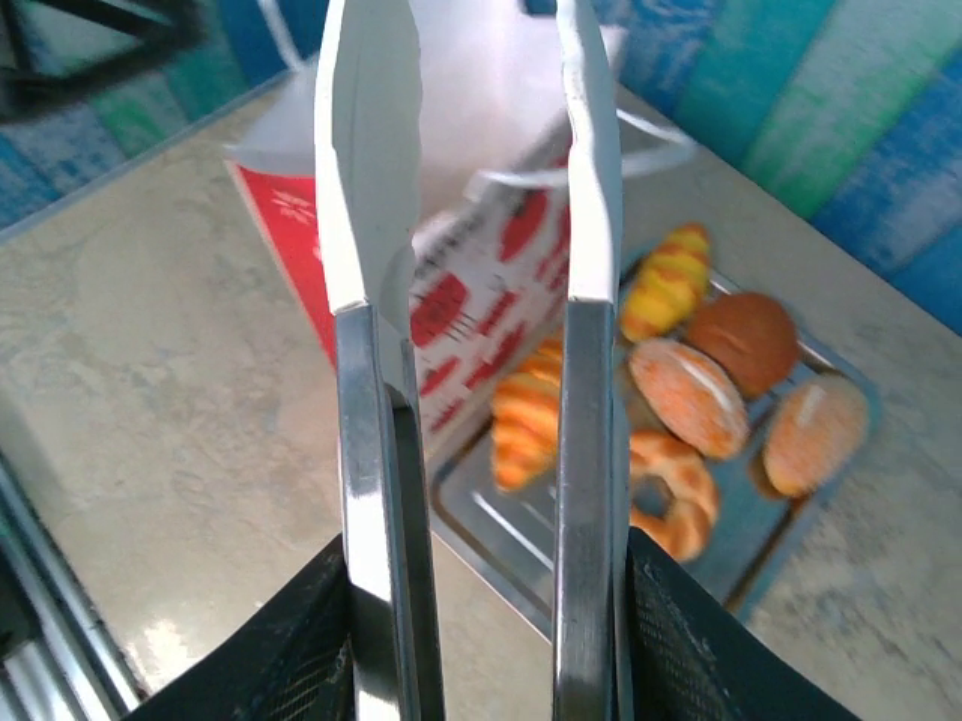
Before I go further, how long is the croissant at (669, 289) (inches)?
4.5 inches
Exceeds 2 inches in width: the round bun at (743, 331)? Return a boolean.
True
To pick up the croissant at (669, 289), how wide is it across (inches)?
2.4 inches
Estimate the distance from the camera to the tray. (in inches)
18.3 inches
